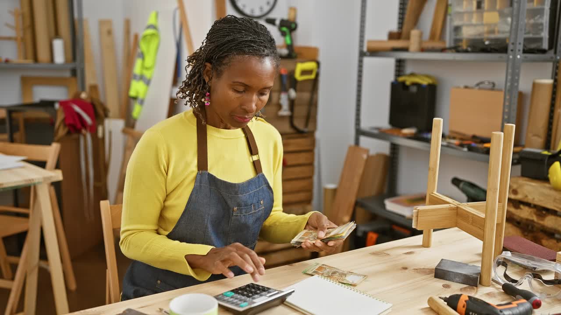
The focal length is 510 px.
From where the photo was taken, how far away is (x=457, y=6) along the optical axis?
2.96 metres

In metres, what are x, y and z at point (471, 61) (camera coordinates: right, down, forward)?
(1.19, -0.60, 3.21)

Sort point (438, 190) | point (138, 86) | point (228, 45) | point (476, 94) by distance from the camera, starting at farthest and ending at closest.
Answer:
point (138, 86), point (438, 190), point (476, 94), point (228, 45)

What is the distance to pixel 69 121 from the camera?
3705 millimetres

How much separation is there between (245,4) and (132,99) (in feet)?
4.79

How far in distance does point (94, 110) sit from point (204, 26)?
1.09 meters

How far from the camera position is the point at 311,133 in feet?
12.3

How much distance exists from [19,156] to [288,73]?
1.75 metres

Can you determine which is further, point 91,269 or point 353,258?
point 91,269

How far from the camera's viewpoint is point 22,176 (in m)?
2.59

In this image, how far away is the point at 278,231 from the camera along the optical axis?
1796 mm

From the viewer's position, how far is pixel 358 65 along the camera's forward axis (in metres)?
3.62

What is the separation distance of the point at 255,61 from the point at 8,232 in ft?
7.36

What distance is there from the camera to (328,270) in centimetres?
150

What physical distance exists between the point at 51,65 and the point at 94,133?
68 cm

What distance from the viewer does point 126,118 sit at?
189 inches

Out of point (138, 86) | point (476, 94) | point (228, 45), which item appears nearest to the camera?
point (228, 45)

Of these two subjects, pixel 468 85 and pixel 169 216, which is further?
pixel 468 85

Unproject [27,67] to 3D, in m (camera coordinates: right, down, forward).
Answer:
(-2.07, -0.74, 4.21)

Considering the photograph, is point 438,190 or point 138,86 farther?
point 138,86

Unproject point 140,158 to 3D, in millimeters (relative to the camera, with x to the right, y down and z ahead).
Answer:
(-420, 3, 1541)

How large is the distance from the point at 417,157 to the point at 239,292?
2.66m

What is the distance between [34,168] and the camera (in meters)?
2.77
